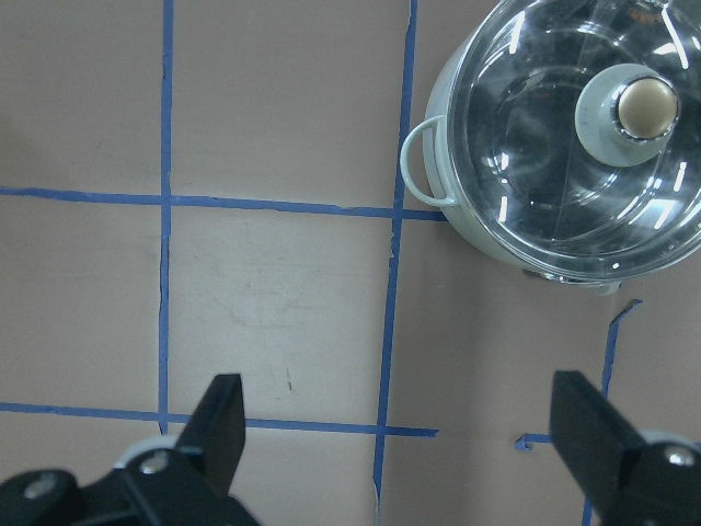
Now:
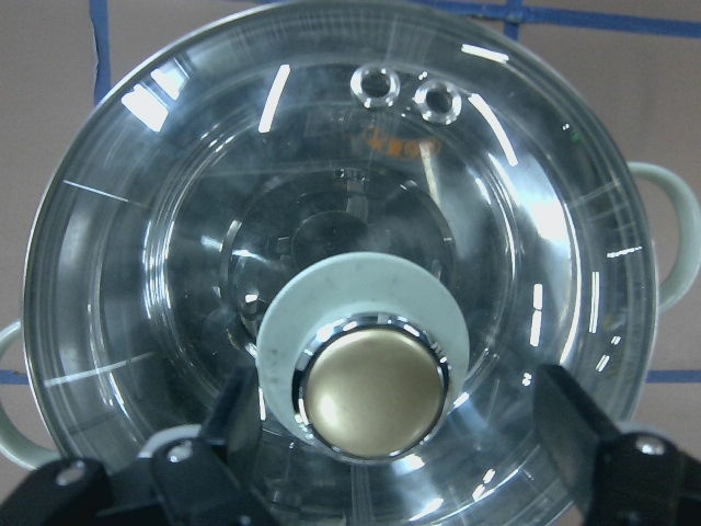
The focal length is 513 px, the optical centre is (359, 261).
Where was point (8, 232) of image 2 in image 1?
[350, 116]
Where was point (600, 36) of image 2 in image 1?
out of view
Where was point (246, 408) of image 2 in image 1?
on the gripper
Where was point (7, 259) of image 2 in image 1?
[347, 132]
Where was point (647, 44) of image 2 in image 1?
out of view
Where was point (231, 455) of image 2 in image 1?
on the gripper
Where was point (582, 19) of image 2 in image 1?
out of view
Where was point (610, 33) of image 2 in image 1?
out of view
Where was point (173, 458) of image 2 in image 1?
on the gripper
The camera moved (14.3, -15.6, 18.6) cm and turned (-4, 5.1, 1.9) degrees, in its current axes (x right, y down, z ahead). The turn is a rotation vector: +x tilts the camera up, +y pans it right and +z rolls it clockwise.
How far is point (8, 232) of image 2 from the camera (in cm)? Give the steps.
Match in image 1: (350, 116)
Lens distortion: small
Corrected for the turn = (350, 116) rotated by (4, -5.1, -1.9) degrees = (298, 77)
Disparity in x = 298 - 8 = 290 px
Pixels from centre = 298 - 359 = -61 px
Depth = (focal length * move right - pixels from centre * move ahead) / disparity = (513 * 14.3 - (-61) * 18.6) / 290 = (7335.9 - (-1134.6)) / 290 = 8470.5 / 290 = 29.2 cm
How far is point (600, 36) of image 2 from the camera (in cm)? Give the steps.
Match in image 1: out of view, so can't triangulate
Depth ~ 31.1 cm
